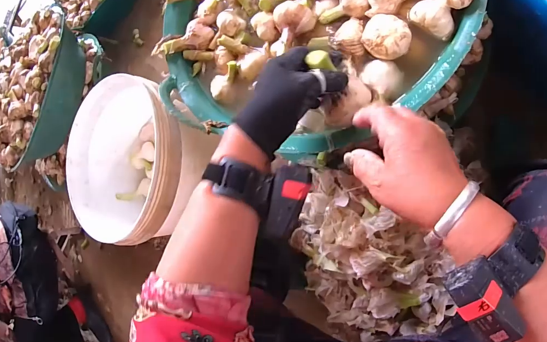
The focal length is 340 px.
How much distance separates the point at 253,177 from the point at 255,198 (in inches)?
0.90

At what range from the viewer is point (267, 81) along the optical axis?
0.32 m

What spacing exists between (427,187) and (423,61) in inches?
9.67

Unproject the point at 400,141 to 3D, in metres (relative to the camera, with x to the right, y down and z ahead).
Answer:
(0.094, -0.021, 0.237)

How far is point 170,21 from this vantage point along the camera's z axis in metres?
0.54

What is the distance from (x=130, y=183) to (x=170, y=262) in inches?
21.99

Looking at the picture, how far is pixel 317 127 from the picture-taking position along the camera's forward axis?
43.9 centimetres

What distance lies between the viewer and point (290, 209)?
1.011 feet

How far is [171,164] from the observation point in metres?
0.53

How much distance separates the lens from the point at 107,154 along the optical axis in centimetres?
72.4

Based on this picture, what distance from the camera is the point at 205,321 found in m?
0.25

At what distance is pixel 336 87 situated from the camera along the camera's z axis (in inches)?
13.72

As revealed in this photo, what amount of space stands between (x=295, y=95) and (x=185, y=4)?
38.5cm

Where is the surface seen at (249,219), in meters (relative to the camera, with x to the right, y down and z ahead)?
(-0.023, 0.045, 0.309)

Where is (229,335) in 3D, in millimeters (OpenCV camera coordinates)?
(-43, 136, 255)

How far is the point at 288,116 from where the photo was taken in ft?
1.08
